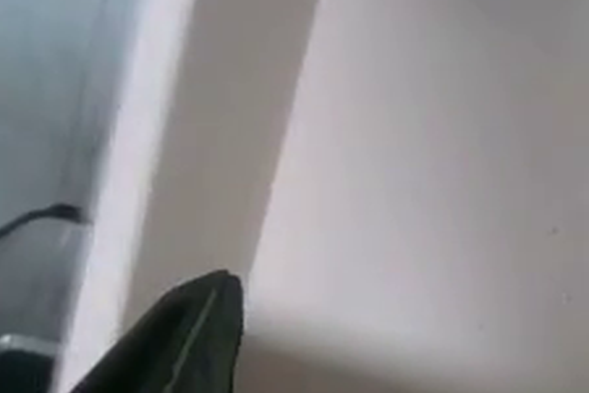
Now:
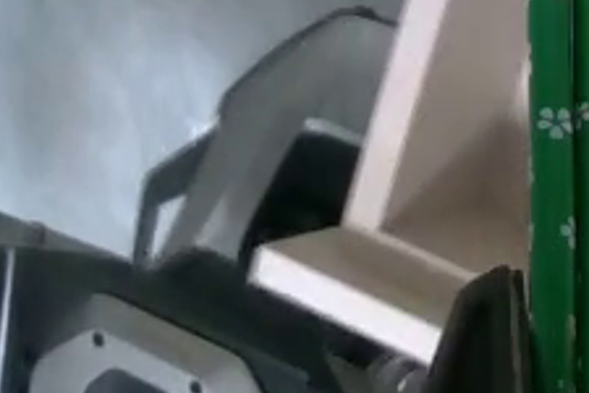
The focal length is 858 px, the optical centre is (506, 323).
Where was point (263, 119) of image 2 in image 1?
out of view
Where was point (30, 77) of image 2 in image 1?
out of view
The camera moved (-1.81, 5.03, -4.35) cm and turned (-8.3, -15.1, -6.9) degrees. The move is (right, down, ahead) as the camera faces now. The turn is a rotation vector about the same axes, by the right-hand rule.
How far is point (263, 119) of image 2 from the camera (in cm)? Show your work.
Same point in image 1: out of view, so can't triangulate
Depth by eye: about 71.7 cm
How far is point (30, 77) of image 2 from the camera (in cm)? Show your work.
Same point in image 1: out of view, so can't triangulate
Depth by eye: about 108.5 cm
